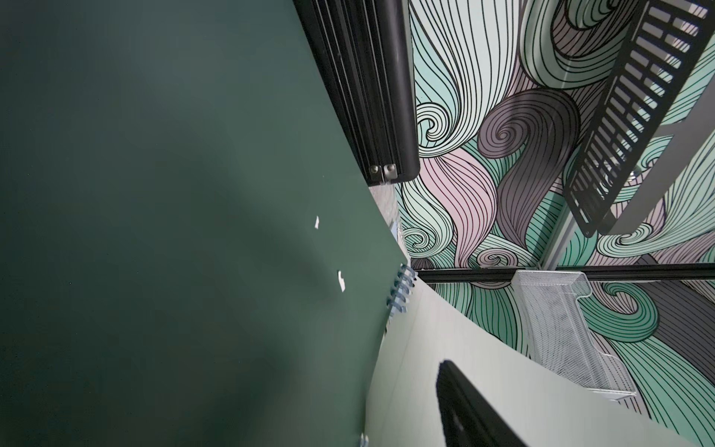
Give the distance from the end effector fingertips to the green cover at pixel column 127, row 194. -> The separation between the fingertips and the green cover at pixel column 127, row 194 measures 9 cm.
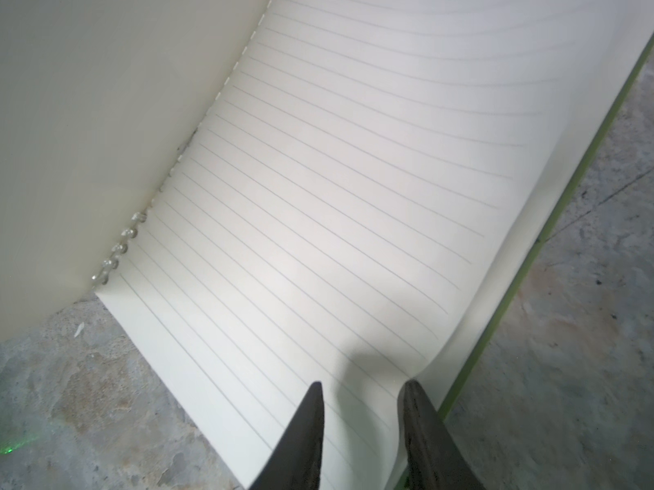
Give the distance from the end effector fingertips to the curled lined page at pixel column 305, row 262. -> The separation between the fingertips and the curled lined page at pixel column 305, row 262 measures 5 cm.
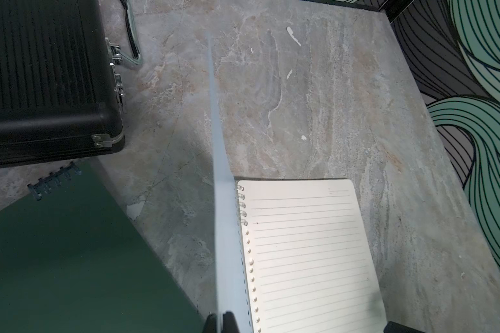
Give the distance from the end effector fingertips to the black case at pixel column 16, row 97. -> The separation between the fingertips and the black case at pixel column 16, row 97 measures 21 cm.
